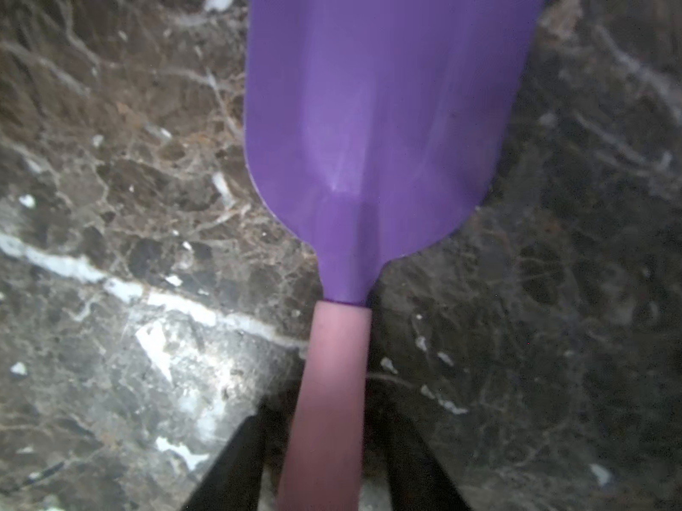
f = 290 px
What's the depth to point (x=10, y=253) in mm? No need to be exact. 90
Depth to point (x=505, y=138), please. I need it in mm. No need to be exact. 98
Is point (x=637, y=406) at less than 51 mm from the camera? no
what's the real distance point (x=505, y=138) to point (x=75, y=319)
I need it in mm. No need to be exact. 155
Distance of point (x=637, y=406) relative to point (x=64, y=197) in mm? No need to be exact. 205
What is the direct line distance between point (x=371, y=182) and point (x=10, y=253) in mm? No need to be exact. 123
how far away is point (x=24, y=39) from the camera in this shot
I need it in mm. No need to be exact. 88
